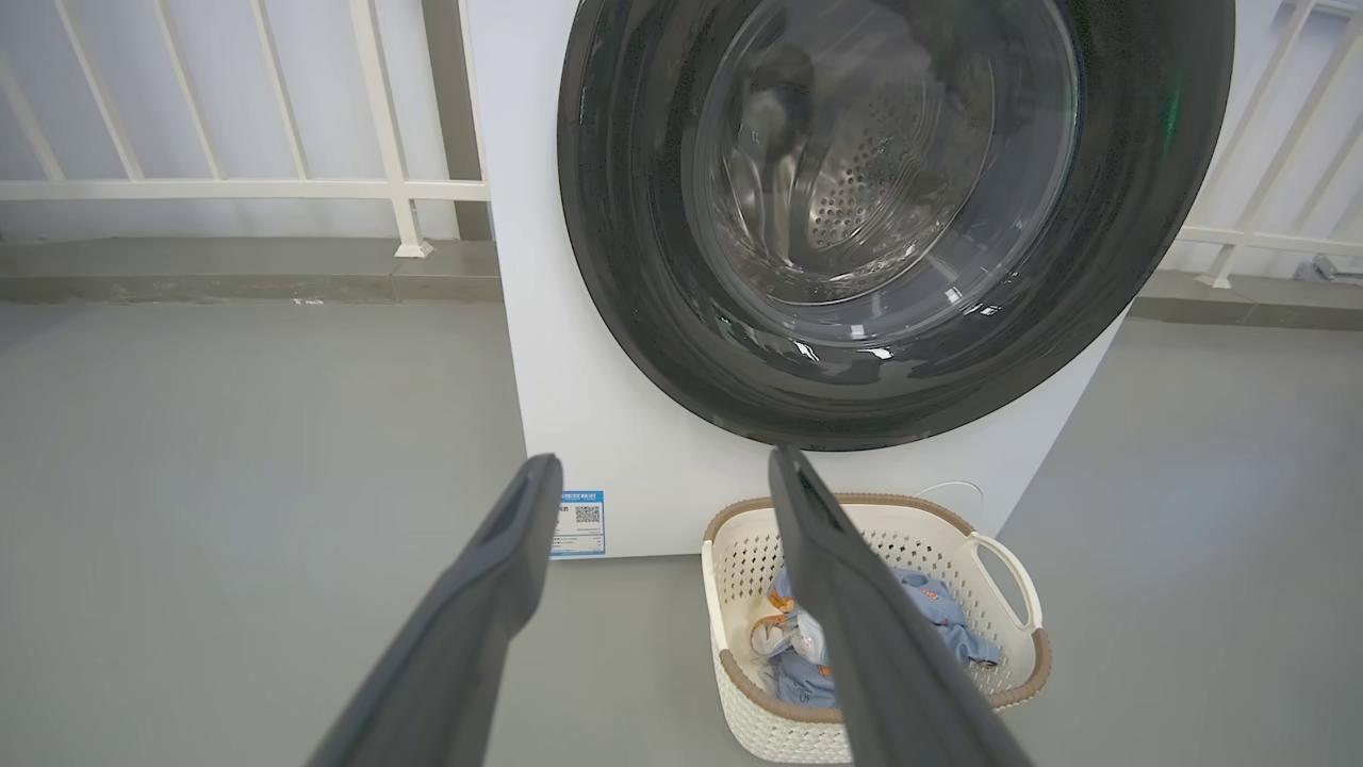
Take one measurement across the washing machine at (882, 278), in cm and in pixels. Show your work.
Physical size ≈ 51.4 cm
Opposite edges: (502, 278), (1145, 278)
Apparent size = 1145 - 502 = 643 px
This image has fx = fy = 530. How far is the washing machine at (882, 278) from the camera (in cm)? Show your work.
Distance from the camera = focal length × physical size / apparent size = 530 × 51.4 / 643 = 42.4 cm
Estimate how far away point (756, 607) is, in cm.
55.7
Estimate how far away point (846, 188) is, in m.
0.440
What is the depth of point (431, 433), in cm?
79.8
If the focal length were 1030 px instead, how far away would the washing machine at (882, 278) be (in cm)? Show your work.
Distance from the camera = focal length × physical size / apparent size = 1030 × 51.4 / 643 = 82.3 cm
